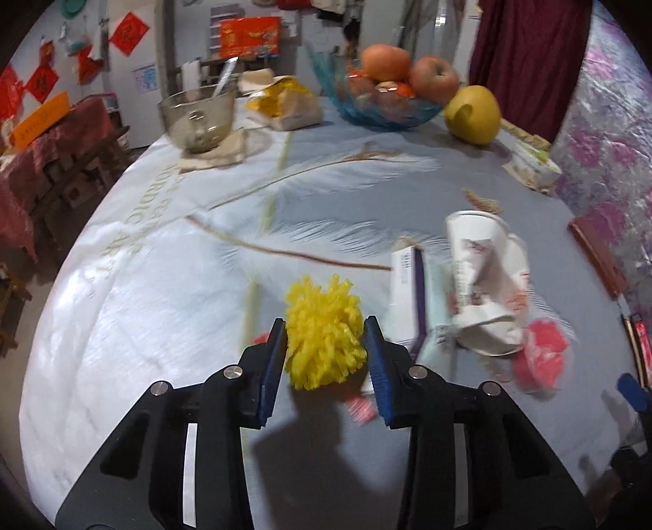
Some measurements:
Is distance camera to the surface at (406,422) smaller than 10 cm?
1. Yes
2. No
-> 1.
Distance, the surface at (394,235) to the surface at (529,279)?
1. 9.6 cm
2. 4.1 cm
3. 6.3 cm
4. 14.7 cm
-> 4.
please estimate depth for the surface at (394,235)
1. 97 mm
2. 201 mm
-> 2.
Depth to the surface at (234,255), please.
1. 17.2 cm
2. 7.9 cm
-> 1.
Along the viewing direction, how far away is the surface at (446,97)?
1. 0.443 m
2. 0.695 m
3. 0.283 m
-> 3.
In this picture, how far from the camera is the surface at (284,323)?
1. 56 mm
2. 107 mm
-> 2.
